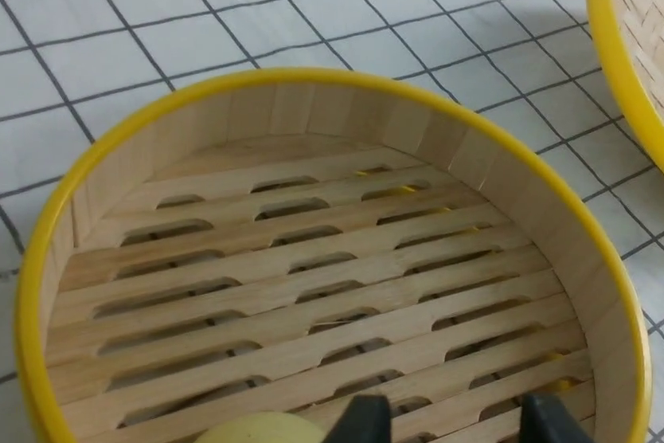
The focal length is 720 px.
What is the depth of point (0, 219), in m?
0.271
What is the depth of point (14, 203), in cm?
27.6
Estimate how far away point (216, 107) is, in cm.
28.5
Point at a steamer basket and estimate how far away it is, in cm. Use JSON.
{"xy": [310, 245], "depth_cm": 27.9}
